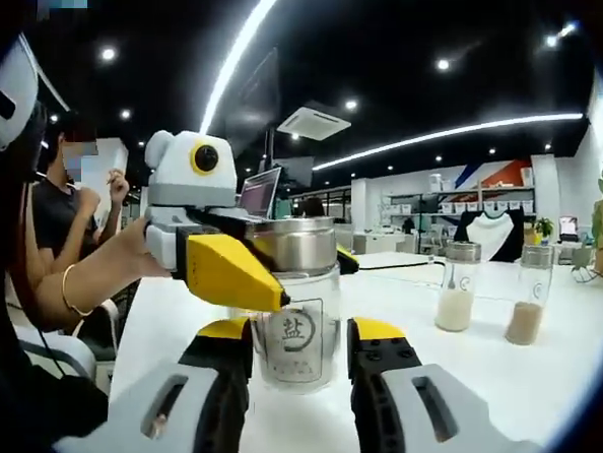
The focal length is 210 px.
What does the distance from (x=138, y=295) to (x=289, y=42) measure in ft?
8.341

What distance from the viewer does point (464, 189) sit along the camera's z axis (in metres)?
3.830

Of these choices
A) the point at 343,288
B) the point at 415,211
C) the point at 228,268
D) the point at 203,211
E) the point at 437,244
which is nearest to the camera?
the point at 228,268

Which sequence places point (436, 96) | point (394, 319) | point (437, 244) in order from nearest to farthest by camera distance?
1. point (394, 319)
2. point (436, 96)
3. point (437, 244)

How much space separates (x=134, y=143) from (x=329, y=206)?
556.8 centimetres

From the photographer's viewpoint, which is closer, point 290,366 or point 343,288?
point 290,366

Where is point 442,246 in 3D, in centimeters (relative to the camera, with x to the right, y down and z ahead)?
(306.3, 44.2, 393.3)

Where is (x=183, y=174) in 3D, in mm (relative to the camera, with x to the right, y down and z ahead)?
(-91, -40, 144)

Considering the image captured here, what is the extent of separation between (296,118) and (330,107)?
567 mm

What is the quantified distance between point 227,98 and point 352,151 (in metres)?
3.167

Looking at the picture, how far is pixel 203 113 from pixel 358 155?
340.5cm

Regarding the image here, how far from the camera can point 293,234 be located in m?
0.080

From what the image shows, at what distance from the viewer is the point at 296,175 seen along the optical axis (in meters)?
2.122

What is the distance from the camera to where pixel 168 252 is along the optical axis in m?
0.093

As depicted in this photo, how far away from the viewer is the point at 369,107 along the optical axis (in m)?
2.939

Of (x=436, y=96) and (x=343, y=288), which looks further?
(x=436, y=96)

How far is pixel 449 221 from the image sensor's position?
411.9cm

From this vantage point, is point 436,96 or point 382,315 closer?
point 382,315

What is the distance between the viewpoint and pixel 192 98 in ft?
8.616

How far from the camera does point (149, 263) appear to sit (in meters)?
0.156

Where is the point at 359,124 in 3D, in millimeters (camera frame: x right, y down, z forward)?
(1083, -1884, 3539)

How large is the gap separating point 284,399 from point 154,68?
3343 mm

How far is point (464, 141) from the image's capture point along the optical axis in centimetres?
344.1
